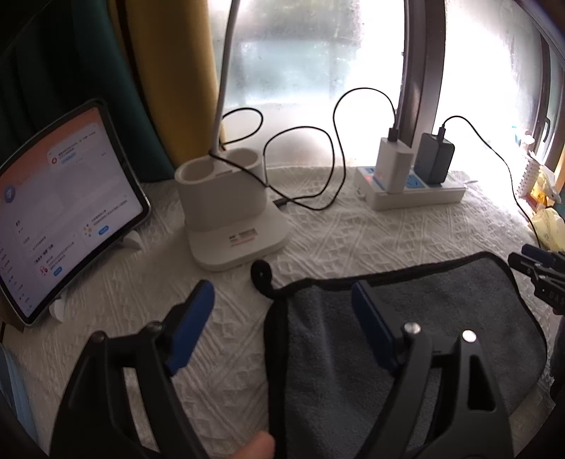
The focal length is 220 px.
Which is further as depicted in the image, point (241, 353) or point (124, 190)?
point (124, 190)

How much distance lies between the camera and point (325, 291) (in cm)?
16.9

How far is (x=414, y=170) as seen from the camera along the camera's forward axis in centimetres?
27.3

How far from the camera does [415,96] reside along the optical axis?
0.318m

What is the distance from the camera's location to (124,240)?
20.6 cm

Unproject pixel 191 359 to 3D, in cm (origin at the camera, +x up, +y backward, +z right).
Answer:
(-9.9, -13.3, -6.7)

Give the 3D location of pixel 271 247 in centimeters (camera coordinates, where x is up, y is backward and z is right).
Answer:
(-1.7, -20.6, -0.8)

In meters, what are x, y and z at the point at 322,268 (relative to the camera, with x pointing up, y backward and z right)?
(-0.036, -0.195, 0.038)

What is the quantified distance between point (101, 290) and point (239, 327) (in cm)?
16.4

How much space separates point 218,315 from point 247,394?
69mm

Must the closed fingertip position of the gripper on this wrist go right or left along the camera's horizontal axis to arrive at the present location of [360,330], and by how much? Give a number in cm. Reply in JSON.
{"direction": "right", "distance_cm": 5.9}

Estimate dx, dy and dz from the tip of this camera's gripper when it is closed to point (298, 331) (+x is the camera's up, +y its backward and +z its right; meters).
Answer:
(-0.034, -0.005, 0.012)

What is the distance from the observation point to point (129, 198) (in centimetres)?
21.1

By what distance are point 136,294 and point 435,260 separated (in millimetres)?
314

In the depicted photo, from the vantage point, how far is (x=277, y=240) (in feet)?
0.687

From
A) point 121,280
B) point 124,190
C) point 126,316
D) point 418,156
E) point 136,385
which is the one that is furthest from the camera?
point 418,156

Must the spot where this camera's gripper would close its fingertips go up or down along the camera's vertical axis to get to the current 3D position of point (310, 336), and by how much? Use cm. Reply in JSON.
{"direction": "down", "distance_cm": 3.7}

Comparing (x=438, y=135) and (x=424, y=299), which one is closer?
(x=424, y=299)

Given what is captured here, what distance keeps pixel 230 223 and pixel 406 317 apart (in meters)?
0.189

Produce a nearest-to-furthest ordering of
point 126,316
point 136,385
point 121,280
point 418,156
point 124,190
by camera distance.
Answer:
point 136,385 < point 126,316 < point 121,280 < point 124,190 < point 418,156

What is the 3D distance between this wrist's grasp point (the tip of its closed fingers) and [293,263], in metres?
0.071

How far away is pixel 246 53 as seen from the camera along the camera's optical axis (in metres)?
0.280

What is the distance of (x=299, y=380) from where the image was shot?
110mm

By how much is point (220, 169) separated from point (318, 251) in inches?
4.83

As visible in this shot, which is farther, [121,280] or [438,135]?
[438,135]

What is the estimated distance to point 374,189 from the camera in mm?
246

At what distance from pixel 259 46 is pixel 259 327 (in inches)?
16.10
